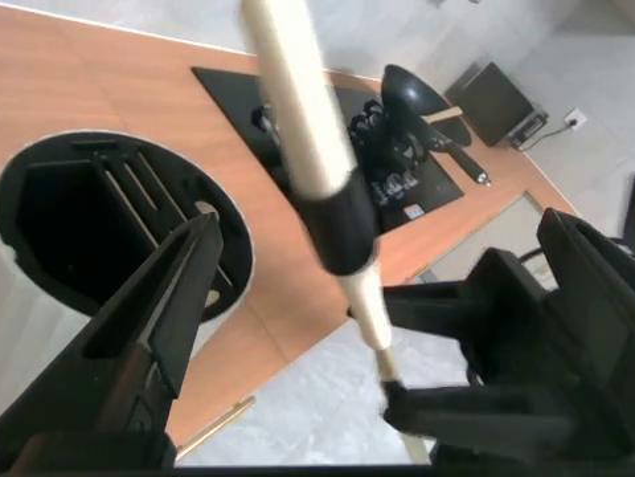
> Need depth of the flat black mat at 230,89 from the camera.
0.83 m.
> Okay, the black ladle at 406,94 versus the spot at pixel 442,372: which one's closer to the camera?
The black ladle at 406,94.
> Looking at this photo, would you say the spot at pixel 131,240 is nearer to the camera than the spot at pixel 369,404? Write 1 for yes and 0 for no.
1
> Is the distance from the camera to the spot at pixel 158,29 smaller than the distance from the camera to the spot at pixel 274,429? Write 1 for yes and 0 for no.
1
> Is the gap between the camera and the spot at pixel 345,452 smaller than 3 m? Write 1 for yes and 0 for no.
1
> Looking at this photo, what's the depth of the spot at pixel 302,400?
1.51 m.
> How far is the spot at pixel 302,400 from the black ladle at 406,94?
1.08 m.
